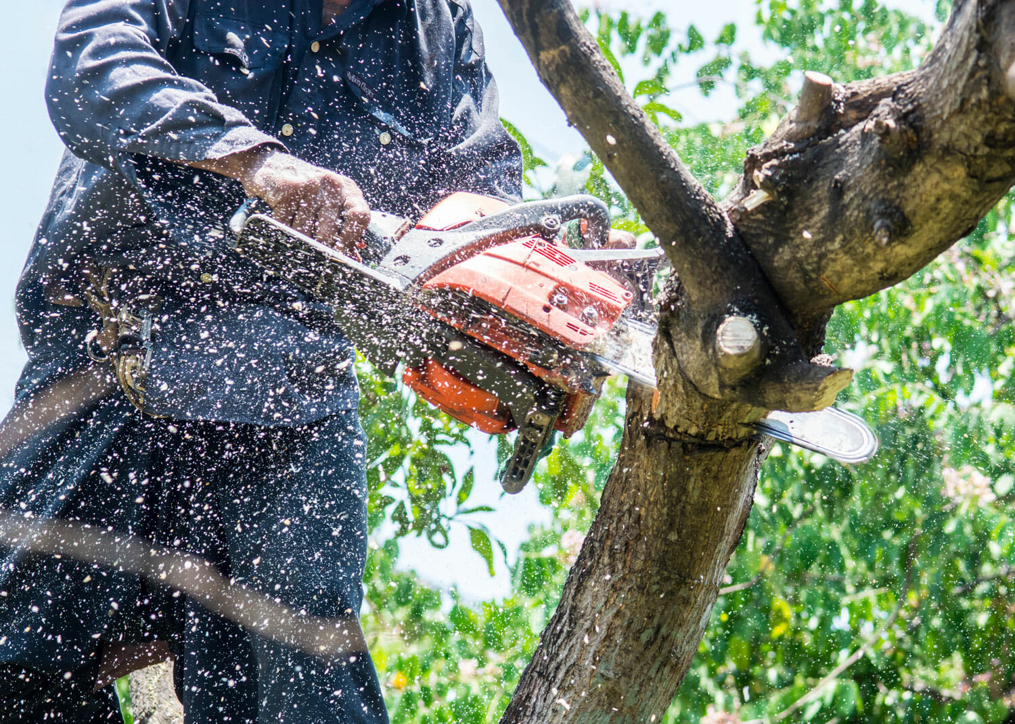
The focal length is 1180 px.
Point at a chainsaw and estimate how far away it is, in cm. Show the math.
Position in the image: (503, 314)
Edges: (229, 223), (874, 436)
Size in pixels = √((874 − 229)² + (436 − 223)²) = 679 px
Real size ≈ 83.1 cm
Depth = focal length × real size ÷ size in pixels = 1180 × 83.1 ÷ 679 = 144.4 cm
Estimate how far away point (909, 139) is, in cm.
96.7
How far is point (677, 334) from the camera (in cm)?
114.6
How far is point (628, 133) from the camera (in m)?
1.053
